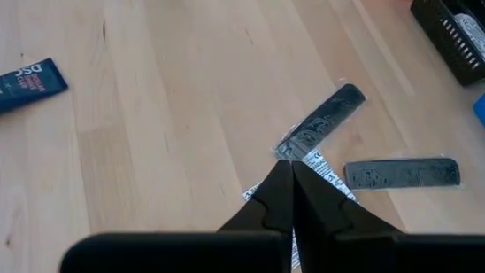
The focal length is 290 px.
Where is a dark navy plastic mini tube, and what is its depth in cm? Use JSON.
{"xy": [34, 82], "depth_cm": 29.5}
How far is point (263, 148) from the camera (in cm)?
30.0
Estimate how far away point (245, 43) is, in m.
0.349
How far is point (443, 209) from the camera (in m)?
0.292
